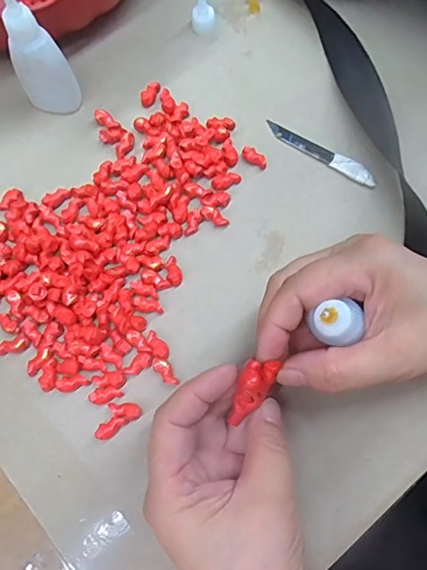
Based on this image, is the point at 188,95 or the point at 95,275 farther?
the point at 188,95

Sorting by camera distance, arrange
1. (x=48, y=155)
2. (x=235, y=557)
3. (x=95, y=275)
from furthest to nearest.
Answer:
(x=48, y=155) → (x=95, y=275) → (x=235, y=557)

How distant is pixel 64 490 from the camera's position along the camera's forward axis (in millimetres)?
246

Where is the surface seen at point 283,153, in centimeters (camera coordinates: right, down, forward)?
(4.6, -8.6, 31.9)

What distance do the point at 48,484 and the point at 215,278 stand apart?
149 mm

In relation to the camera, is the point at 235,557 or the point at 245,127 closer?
the point at 235,557

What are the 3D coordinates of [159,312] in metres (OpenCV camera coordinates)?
(-0.032, 0.017, 0.279)

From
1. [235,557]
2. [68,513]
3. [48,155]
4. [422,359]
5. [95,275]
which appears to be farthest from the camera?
[48,155]

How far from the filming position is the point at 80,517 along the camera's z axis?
0.793ft

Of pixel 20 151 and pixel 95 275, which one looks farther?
pixel 20 151

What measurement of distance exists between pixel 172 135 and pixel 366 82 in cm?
13.0

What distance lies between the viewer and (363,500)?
0.799 feet

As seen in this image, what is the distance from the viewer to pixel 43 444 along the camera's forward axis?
10.03 inches

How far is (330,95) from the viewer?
32.7cm

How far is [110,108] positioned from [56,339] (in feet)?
0.537

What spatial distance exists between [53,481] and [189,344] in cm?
10.6

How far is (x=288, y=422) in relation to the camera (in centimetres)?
25.1

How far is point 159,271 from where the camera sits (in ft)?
0.951

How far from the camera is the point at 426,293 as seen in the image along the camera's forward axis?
0.201 meters

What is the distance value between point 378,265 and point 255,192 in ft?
0.417

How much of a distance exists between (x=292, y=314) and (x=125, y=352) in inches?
4.16

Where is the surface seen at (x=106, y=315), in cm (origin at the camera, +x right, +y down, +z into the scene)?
(-6.1, 1.8, 27.3)

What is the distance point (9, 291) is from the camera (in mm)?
285
